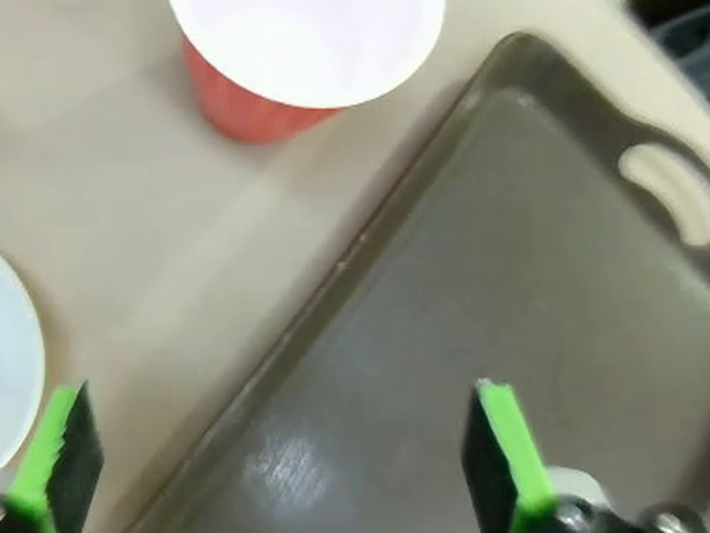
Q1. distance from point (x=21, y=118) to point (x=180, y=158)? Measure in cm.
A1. ~7.8 cm

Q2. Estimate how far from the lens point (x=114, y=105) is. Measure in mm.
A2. The camera is 295 mm from point (x=114, y=105).

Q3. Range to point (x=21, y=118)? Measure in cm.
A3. Roughly 28.1 cm from the viewpoint.

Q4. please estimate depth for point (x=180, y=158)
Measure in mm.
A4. Maybe 303 mm.

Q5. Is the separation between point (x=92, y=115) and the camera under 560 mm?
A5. yes

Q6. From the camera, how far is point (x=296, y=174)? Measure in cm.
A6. Estimated at 31.8 cm.

